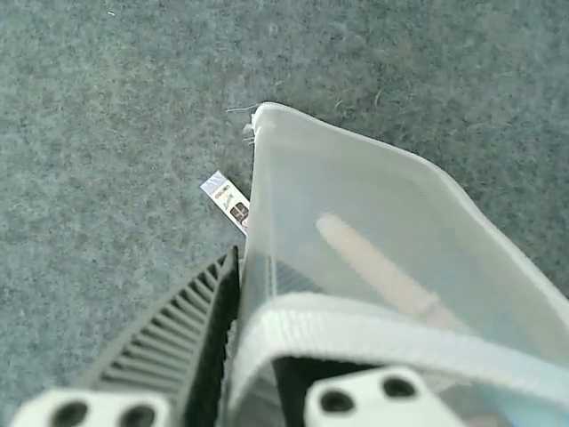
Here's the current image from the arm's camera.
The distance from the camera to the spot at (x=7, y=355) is 252 mm.
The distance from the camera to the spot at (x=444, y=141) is 300 mm.
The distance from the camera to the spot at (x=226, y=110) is 282 mm.
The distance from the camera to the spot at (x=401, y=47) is 302 mm.
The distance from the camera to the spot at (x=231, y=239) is 273 mm.
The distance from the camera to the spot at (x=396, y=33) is 303 mm.
